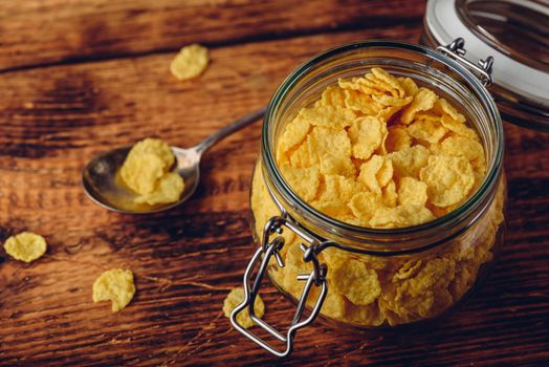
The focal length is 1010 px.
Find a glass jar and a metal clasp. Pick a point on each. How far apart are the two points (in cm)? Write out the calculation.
Glass jar: at (357, 252), depth ≈ 39.9 cm
Metal clasp: at (307, 278), depth ≈ 40.0 cm
Gap across the image ≈ 2.2 cm
Depth gap = 40.0 - 39.9 = 0.1 cm
Total distance = √(gap across the image² + depth gap²) = √(2.2² + 0.1²) = 2.2 cm
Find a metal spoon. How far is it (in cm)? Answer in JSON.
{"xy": [184, 167], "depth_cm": 52.6}
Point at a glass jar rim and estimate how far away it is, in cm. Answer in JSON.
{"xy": [397, 231], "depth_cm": 38.3}
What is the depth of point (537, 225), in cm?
50.2
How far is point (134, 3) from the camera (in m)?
0.59
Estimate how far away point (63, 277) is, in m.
0.50
